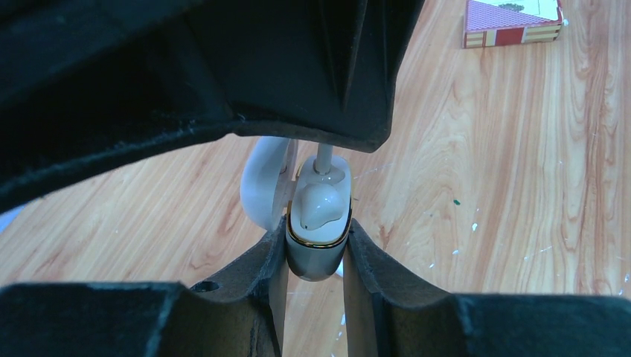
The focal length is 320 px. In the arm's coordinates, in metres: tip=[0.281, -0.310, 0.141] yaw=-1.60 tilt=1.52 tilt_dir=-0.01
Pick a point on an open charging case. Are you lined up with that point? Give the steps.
Open charging case: pixel (316, 256)
Going straight down, the gripper lands at: (318, 219)
Offset right in the image ≈ 0.009 m
Offset up in the image ≈ -0.031 m
Image right, in the arm's axes = (cos(yaw), sin(yaw)) = (cos(-1.60), sin(-1.60)) = (-0.029, -1.000)
Image up, in the arm's axes = (-sin(yaw), cos(yaw)) = (1.000, -0.029)
Move = offset right × image right + offset up × image up = 0.009 × (-0.029, -1.000) + (-0.031) × (1.000, -0.029) = (-0.031, -0.008) m
New position = tip + move = (0.281, -0.310) + (-0.031, -0.008) = (0.250, -0.318) m
Length of the move = √((-0.031)² + (-0.008)²) = 0.032 m
Lined up (within 0.02 m)? 0.032 ≥ 0.02, so no
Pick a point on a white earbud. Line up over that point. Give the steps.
White earbud: pixel (321, 204)
Going straight down, the gripper lands at: (318, 219)
Offset right in the image ≈ 0.014 m
Offset up in the image ≈ -0.018 m (measured parallel to the ground, though from here the point appears above the landing spot)
Image right, in the arm's axes = (cos(yaw), sin(yaw)) = (cos(-1.60), sin(-1.60)) = (-0.029, -1.000)
Image up, in the arm's axes = (-sin(yaw), cos(yaw)) = (1.000, -0.029)
Move = offset right × image right + offset up × image up = 0.014 × (-0.029, -1.000) + (-0.018) × (1.000, -0.029) = (-0.018, -0.013) m
New position = tip + move = (0.281, -0.310) + (-0.018, -0.013) = (0.263, -0.323) m
Length of the move = √((-0.018)² + (-0.013)²) = 0.022 m
Lined up to begin with (within 0.02 m)? 0.022 ≥ 0.02, so no
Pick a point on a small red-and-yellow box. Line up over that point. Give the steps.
Small red-and-yellow box: pixel (511, 18)
Going straight down, the gripper lands at: (318, 219)
Offset right in the image ≈ 0.181 m
Offset up in the image ≈ 0.269 m
Image right, in the arm's axes = (cos(yaw), sin(yaw)) = (cos(-1.60), sin(-1.60)) = (-0.029, -1.000)
Image up, in the arm's axes = (-sin(yaw), cos(yaw)) = (1.000, -0.029)
Move = offset right × image right + offset up × image up = 0.181 × (-0.029, -1.000) + 0.269 × (1.000, -0.029) = (0.264, -0.189) m
New position = tip + move = (0.281, -0.310) + (0.264, -0.189) = (0.545, -0.499) m
Length of the move = √(0.264² + (-0.189)²) = 0.325 m
Lined up to begin with (within 0.02 m)? 0.325 ≥ 0.02, so no
